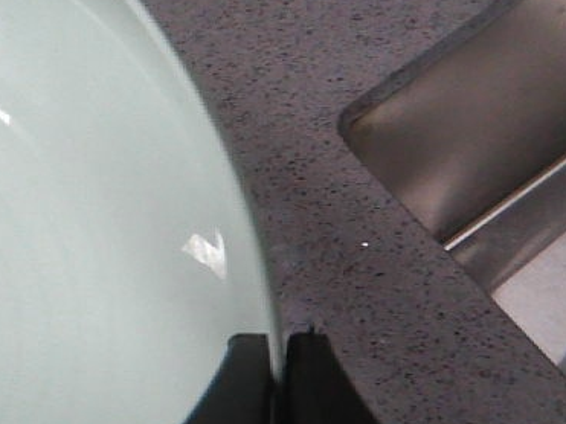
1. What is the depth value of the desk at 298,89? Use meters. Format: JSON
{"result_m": 0.434}
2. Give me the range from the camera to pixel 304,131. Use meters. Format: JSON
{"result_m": 0.416}
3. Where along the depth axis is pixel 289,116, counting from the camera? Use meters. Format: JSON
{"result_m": 0.425}
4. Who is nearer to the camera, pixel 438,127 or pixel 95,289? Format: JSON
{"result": "pixel 95,289"}
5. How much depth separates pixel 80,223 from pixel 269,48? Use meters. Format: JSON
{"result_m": 0.308}
